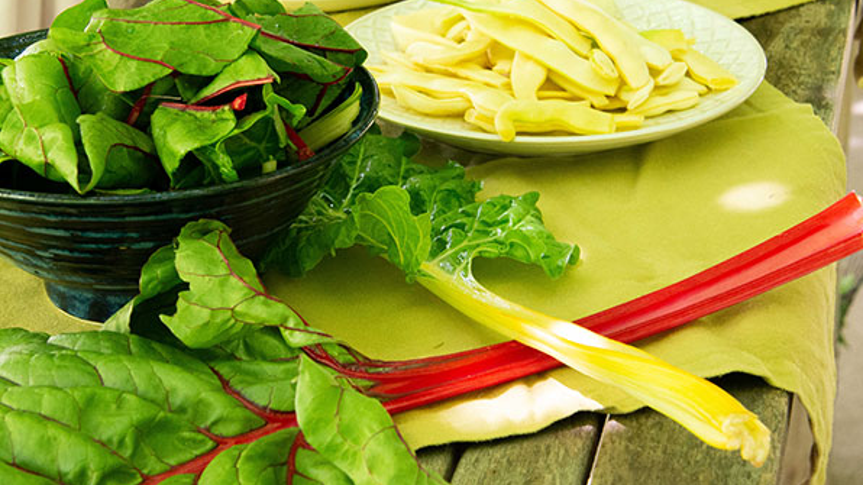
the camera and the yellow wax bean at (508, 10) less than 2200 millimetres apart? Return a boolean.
True
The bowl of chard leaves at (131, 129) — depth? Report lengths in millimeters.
~723 millimetres
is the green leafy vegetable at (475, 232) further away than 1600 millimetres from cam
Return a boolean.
False
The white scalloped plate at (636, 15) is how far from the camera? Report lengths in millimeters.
~1072 millimetres
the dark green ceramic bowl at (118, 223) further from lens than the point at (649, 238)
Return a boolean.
False
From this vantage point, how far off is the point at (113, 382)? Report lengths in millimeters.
~668 millimetres
